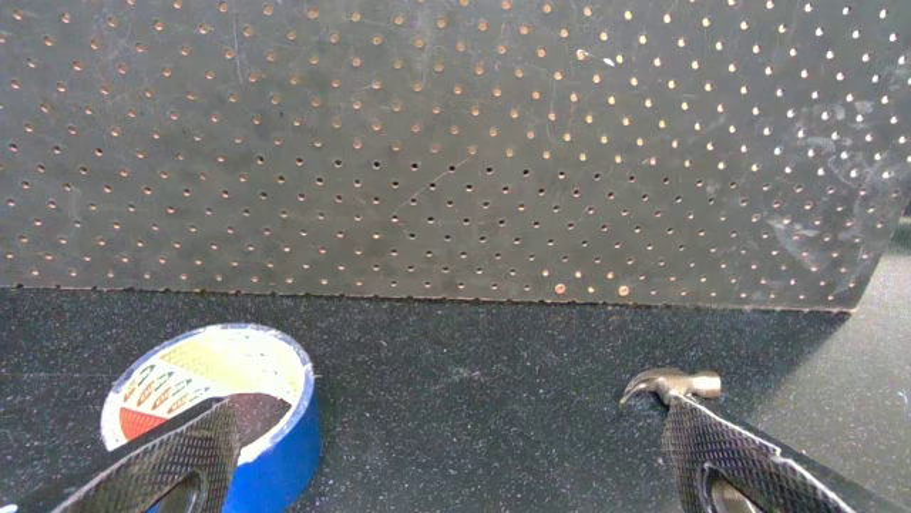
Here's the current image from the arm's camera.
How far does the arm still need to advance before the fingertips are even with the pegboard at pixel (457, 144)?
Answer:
Approximately 229 millimetres.
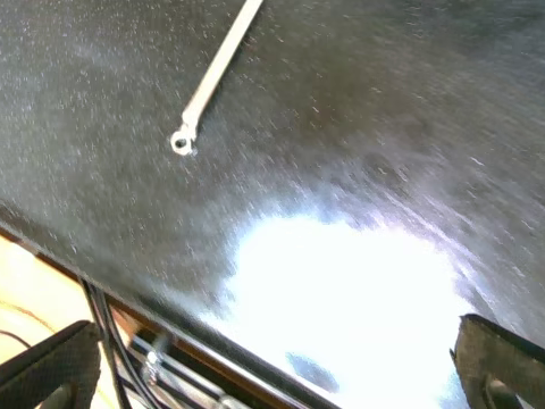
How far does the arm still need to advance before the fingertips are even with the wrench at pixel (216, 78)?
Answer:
Approximately 245 millimetres.
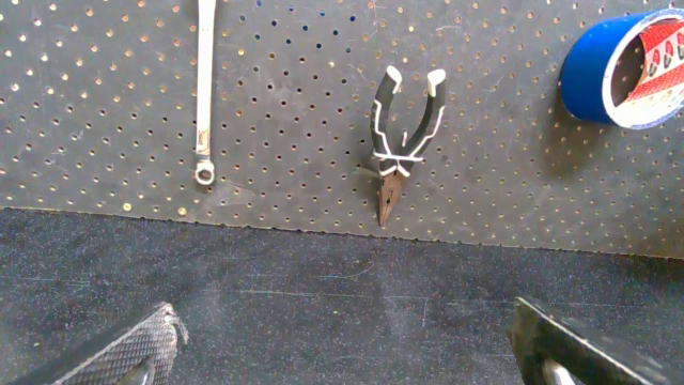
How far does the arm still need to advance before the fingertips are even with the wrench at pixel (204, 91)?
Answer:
Approximately 241 millimetres.
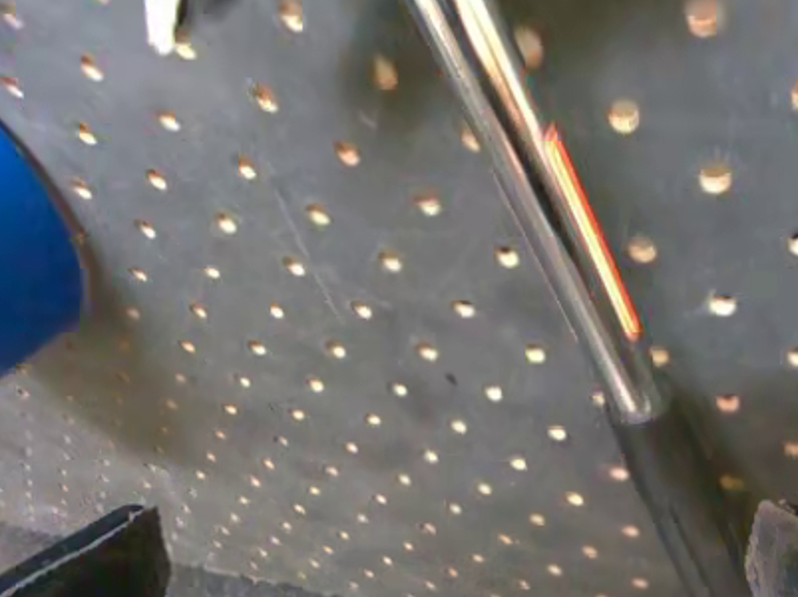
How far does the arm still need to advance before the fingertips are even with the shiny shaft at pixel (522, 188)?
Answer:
Approximately 44 millimetres.
